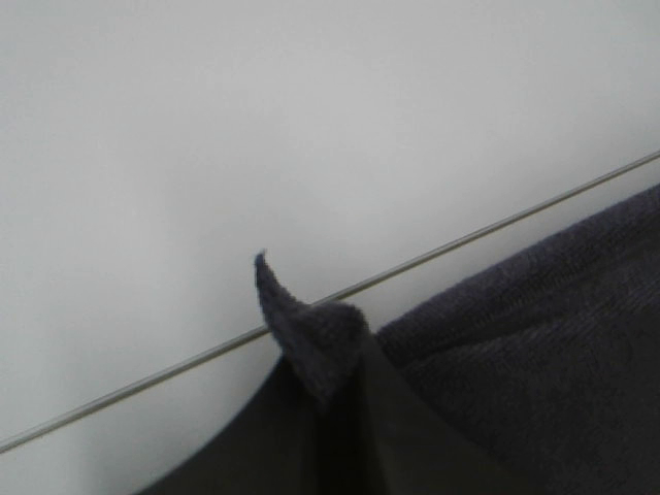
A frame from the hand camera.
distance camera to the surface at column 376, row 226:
24 centimeters.
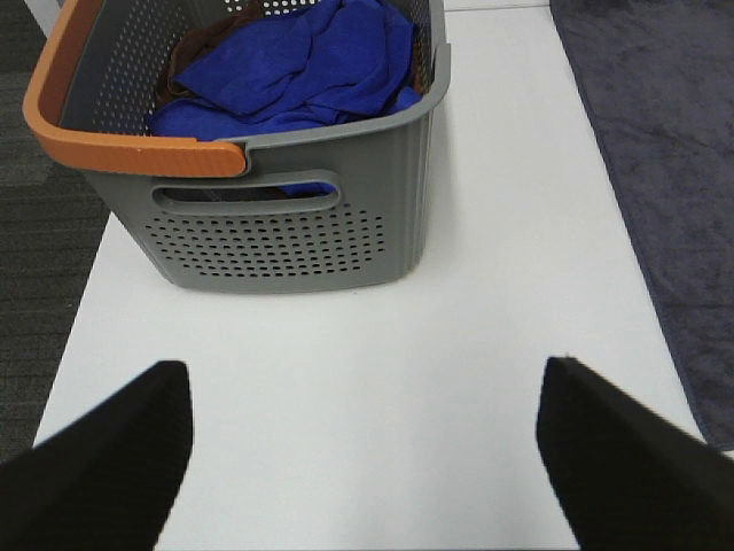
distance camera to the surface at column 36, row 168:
166 centimeters.
